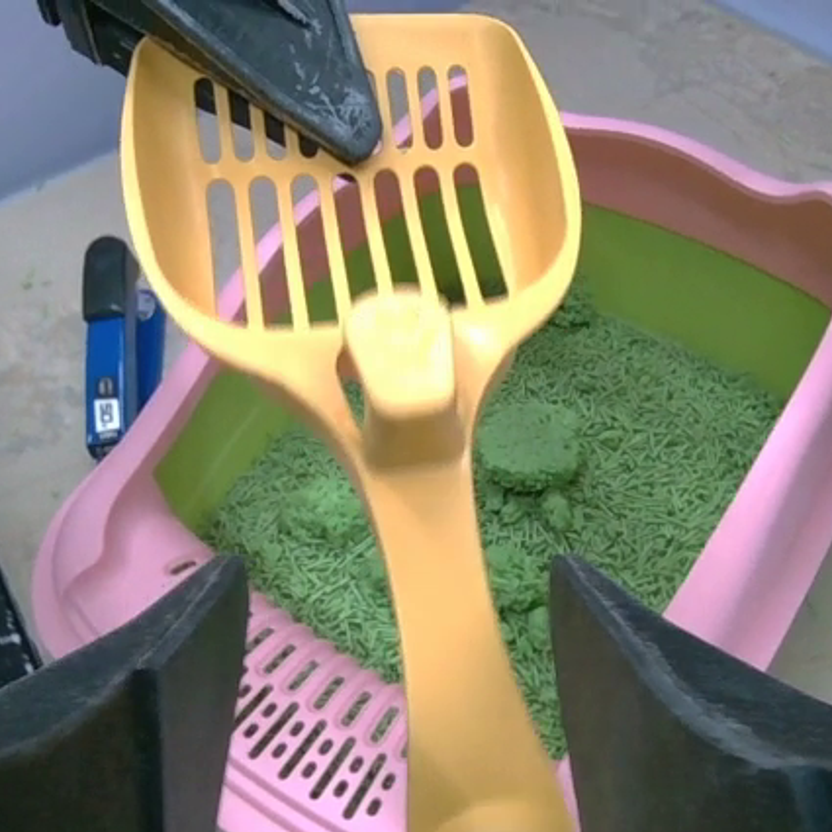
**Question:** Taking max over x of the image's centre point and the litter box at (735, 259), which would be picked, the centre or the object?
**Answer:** the object

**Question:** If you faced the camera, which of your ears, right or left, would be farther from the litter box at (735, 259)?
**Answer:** right

